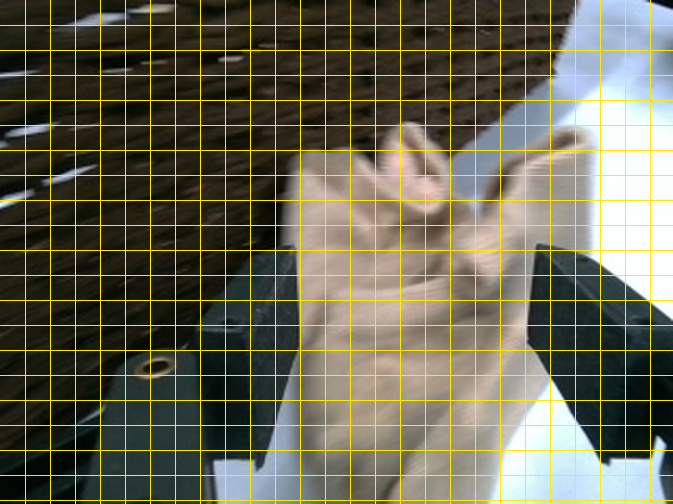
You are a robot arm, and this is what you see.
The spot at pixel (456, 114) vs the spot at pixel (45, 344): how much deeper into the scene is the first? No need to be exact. 10 centimetres.
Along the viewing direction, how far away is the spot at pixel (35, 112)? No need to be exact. 8 centimetres.
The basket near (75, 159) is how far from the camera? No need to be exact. 9 centimetres.
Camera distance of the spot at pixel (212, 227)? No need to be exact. 13 centimetres.
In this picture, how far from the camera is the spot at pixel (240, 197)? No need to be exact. 13 centimetres.
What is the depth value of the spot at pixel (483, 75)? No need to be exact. 21 centimetres.
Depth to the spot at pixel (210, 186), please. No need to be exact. 12 centimetres.
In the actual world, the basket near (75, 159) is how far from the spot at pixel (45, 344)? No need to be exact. 5 centimetres.
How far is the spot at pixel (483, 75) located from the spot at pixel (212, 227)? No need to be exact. 15 centimetres.
